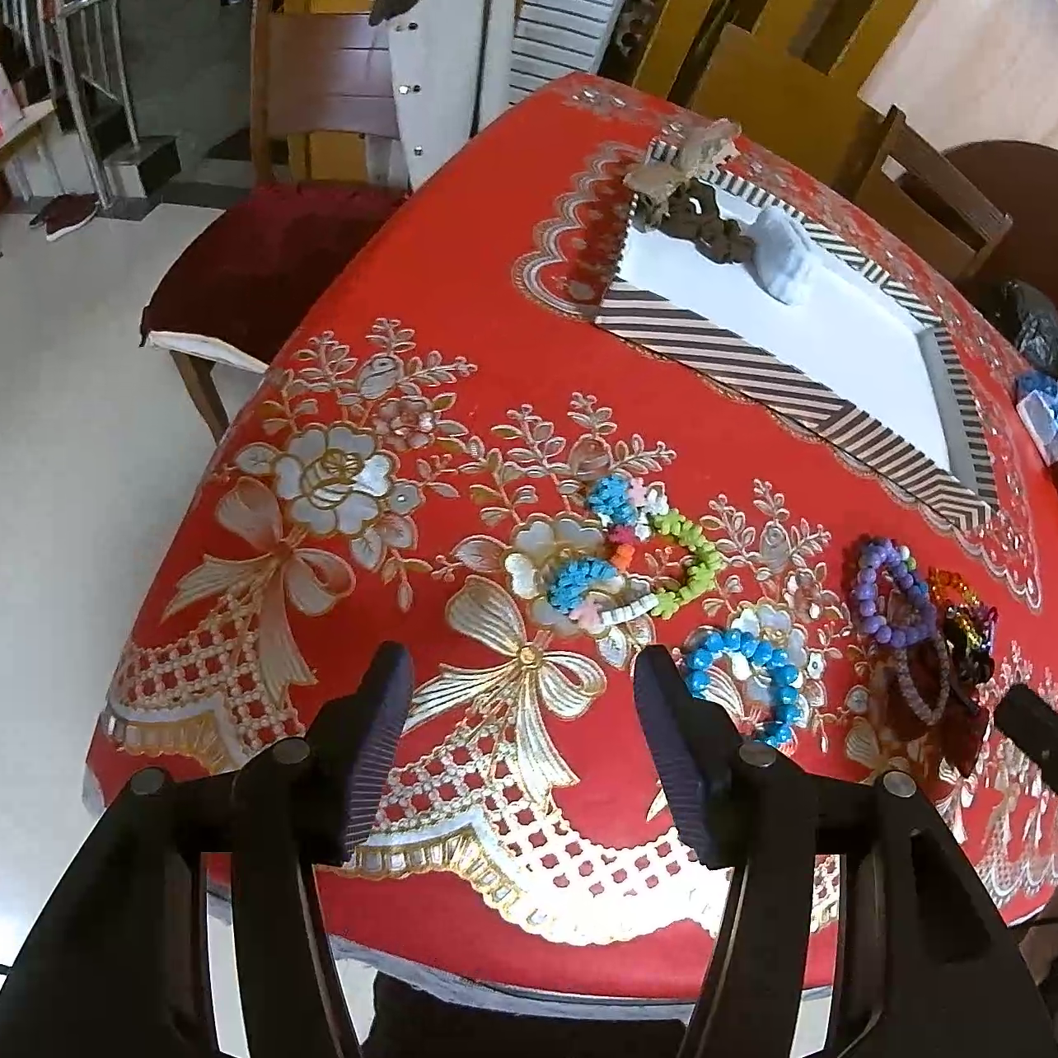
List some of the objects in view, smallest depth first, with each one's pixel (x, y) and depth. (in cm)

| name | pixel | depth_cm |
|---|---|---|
| multicolored beaded bracelet | [786, 679] | 19.8 |
| multicolored beaded bracelet | [630, 511] | 20.6 |
| purple beaded bracelet | [876, 554] | 22.6 |
| striped white tray | [864, 367] | 31.1 |

